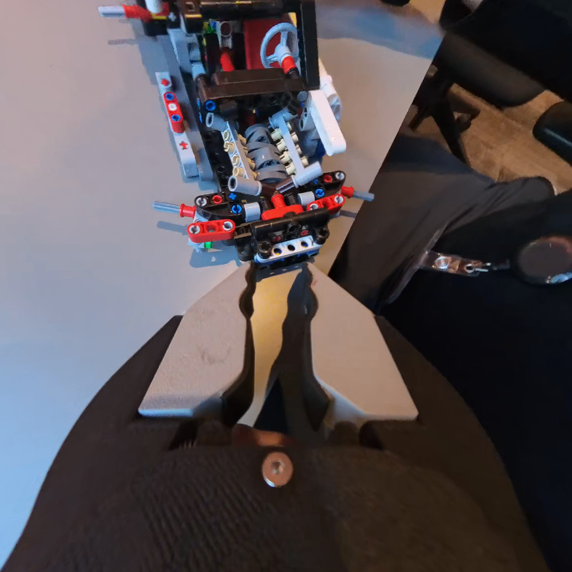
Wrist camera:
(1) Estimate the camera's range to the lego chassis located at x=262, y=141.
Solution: 0.146 metres
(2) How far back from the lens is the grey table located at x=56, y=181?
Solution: 0.148 metres
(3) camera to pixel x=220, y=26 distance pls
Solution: 0.138 metres
